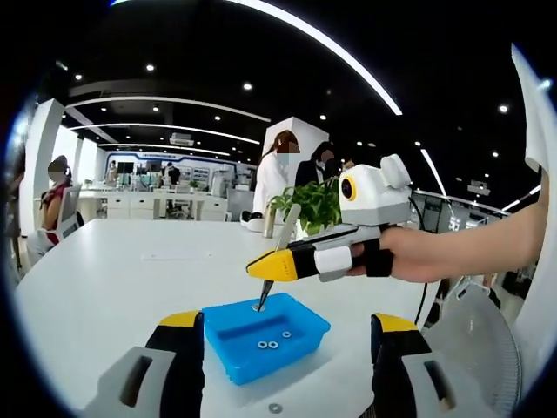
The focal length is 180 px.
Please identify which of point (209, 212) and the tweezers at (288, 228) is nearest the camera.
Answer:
The tweezers at (288, 228)
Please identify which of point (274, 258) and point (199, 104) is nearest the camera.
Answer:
Point (274, 258)
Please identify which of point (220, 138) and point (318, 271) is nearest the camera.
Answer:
Point (318, 271)
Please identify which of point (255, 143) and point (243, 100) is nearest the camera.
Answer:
Point (243, 100)
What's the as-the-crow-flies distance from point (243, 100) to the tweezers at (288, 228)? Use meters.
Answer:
3.51 meters
